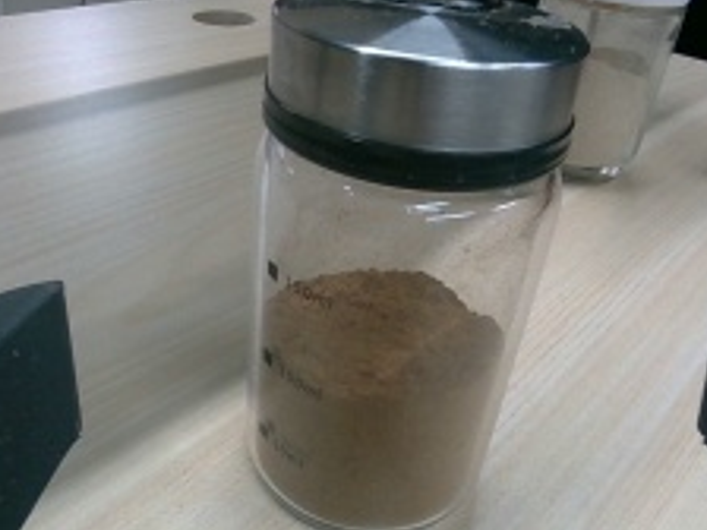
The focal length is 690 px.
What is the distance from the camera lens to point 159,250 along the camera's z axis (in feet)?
0.79

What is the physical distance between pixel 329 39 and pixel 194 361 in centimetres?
11.3

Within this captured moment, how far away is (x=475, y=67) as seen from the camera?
0.356ft

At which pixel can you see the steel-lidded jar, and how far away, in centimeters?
(405, 257), 12.6 centimeters

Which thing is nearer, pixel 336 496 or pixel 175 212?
pixel 336 496

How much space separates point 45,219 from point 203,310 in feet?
0.26

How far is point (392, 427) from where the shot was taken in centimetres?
14.4

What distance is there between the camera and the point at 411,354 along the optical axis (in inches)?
5.35

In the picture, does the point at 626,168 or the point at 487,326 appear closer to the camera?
the point at 487,326

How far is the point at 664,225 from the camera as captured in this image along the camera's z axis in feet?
1.02

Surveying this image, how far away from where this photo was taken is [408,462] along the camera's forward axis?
14.9 centimetres

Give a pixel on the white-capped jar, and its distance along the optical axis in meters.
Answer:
(626,20), 0.314 meters

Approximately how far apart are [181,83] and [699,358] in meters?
0.30

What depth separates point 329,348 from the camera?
13.7cm

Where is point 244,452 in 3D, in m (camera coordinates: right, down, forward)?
(-0.027, 0.047, 0.171)

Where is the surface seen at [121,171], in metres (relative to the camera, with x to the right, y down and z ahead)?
(-0.098, -0.039, 0.285)

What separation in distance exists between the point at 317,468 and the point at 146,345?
2.83 inches

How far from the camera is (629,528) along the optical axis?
0.17 metres

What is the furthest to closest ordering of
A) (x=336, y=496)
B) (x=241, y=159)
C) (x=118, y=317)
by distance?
(x=241, y=159), (x=118, y=317), (x=336, y=496)
